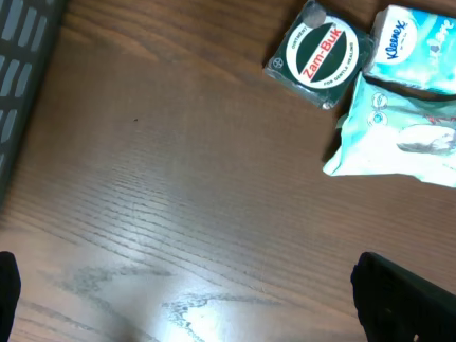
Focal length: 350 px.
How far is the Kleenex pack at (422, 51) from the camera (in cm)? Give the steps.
True span ≈ 5.5 cm
Opposite edges: (415, 86), (432, 13)
Apparent span = √((432 - 415)² + (86 - 13)²) = 75 px
Distance from the camera = focal length × true span / apparent span = 350 × 5.5 / 75 = 25.7 cm
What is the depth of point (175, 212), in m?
0.309
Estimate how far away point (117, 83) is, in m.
0.302
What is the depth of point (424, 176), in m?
0.266
